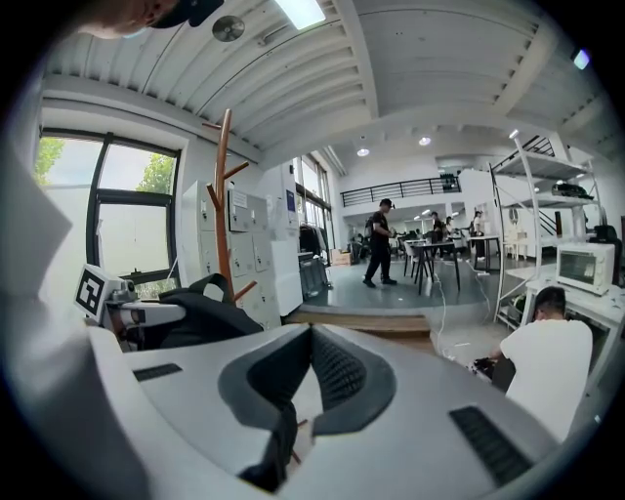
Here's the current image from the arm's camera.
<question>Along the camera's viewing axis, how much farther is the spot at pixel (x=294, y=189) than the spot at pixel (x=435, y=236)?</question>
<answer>4 feet, approximately.</answer>
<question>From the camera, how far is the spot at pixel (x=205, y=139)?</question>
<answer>Roughly 5 feet from the viewpoint.</answer>
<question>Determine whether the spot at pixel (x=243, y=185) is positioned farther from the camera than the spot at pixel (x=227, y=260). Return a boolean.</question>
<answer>True</answer>
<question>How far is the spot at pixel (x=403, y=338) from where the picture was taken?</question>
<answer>The spot at pixel (x=403, y=338) sits about 4 feet away.</answer>
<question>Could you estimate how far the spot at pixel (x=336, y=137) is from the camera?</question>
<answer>Approximately 6 feet.</answer>
